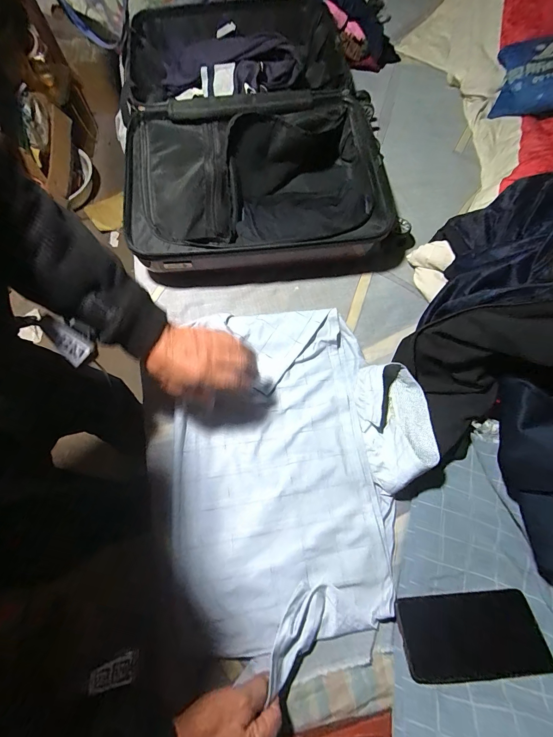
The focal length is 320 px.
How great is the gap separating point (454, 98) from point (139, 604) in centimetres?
132.0

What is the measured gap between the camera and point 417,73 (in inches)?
33.84

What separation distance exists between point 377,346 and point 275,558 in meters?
0.382

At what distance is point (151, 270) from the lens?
593 millimetres

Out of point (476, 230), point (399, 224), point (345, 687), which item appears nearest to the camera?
point (345, 687)

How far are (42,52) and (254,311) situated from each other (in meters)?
1.868

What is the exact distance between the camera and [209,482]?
0.510m

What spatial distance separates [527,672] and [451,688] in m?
0.091

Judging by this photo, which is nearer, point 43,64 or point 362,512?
point 362,512

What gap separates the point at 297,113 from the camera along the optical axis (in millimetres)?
662

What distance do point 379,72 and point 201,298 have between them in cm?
89.9

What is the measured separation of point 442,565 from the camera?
18.31 inches

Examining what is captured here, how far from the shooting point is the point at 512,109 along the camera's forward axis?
0.758 m

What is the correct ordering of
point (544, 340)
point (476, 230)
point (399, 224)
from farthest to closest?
1. point (399, 224)
2. point (476, 230)
3. point (544, 340)

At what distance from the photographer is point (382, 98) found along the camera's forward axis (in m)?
0.887

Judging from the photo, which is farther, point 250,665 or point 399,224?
point 399,224

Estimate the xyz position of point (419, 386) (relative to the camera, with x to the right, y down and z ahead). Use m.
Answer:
(0.226, 0.025, 0.523)

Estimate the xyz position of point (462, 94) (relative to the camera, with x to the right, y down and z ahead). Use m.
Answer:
(0.499, -0.741, 0.819)

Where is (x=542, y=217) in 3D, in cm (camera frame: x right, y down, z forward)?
(39.4, -22.7, 47.0)

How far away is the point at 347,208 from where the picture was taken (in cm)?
62.8

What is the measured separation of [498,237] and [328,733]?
713mm

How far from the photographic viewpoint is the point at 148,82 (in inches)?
29.53

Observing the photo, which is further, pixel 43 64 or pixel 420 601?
pixel 43 64
